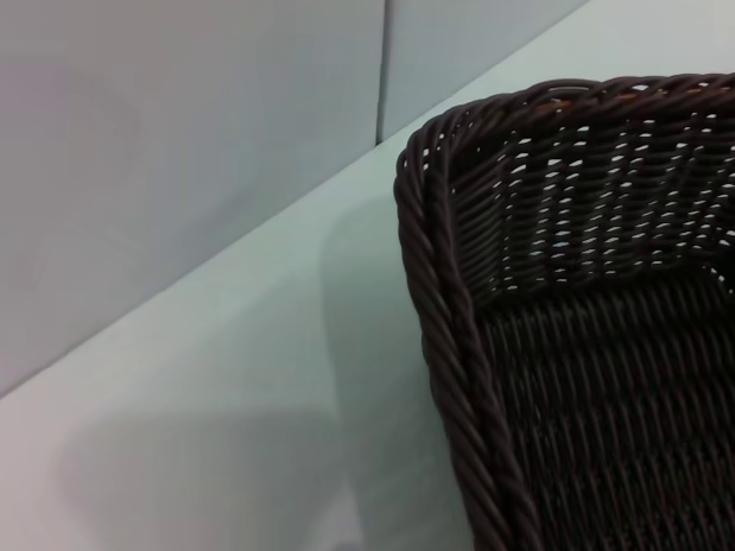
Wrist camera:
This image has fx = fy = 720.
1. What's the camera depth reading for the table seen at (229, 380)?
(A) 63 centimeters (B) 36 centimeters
B
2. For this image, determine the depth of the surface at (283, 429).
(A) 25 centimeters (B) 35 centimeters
B
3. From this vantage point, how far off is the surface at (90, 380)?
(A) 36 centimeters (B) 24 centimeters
A
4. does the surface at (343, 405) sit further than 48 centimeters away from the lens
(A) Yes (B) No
B
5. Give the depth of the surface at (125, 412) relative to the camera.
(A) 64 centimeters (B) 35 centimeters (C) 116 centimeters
B
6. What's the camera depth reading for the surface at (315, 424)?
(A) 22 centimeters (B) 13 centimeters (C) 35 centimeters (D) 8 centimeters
C
